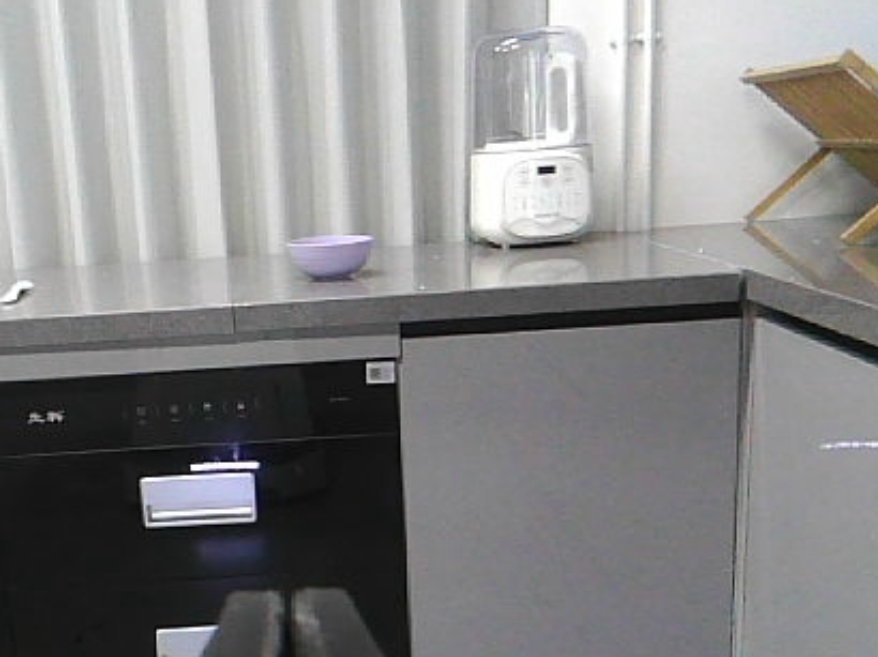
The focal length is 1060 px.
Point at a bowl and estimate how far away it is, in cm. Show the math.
Position in the image: (328, 253)
Endpoints: (290, 258), (369, 258)
Span in pixels = 369 - 290 = 79 px
True span ≈ 11.8 cm
Depth = focal length · true span / span in pixels = 1060 · 11.8 / 79 = 158.3 cm
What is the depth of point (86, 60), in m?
1.990
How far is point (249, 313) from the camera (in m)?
1.429
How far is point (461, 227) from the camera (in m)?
2.027
